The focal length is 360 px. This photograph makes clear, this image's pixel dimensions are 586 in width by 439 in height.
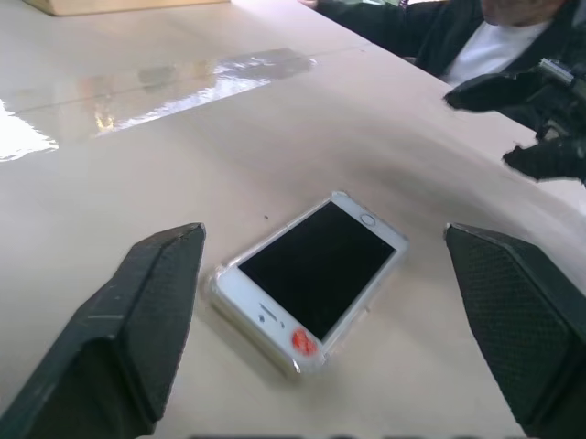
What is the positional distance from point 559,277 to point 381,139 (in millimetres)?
268

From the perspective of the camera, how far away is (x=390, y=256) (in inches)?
7.96

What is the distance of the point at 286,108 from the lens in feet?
0.98

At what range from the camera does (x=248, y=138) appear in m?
0.24

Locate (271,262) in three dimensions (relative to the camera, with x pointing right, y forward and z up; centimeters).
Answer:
(-1.0, 16.7, -1.9)

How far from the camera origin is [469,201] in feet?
0.95

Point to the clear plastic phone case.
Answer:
(219, 296)

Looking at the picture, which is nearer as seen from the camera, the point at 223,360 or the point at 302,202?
the point at 223,360

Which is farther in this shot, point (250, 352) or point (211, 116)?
point (211, 116)

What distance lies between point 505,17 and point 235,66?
2.251 ft

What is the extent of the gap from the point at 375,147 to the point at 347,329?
187 mm

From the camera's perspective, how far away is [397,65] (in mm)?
615

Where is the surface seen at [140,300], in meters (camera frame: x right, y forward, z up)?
(-0.026, 0.061, -0.014)

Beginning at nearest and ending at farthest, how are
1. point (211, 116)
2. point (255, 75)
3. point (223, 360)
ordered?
point (223, 360)
point (211, 116)
point (255, 75)

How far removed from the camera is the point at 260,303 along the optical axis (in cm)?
14.8

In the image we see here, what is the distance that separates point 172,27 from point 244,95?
0.13 meters

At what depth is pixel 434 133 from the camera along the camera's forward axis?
0.37 metres

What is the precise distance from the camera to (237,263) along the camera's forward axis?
6.23 inches
